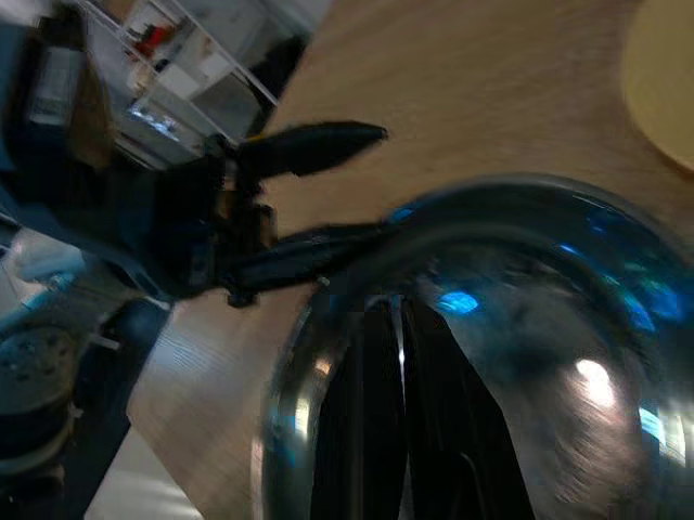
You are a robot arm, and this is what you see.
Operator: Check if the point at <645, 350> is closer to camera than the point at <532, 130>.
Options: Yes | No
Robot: Yes
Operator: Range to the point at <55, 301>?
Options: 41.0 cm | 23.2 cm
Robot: 23.2 cm
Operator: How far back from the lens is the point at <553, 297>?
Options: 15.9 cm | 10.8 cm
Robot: 15.9 cm
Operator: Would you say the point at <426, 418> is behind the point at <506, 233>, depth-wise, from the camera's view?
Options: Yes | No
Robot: No
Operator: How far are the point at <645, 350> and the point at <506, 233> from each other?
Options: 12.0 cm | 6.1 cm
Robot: 6.1 cm
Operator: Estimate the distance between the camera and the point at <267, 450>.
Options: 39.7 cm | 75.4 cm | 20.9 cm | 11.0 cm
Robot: 20.9 cm
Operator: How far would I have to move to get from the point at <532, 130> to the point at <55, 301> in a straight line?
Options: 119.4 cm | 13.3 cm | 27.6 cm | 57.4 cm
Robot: 27.6 cm
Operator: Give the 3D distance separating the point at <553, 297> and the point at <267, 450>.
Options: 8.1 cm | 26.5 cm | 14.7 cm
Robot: 14.7 cm
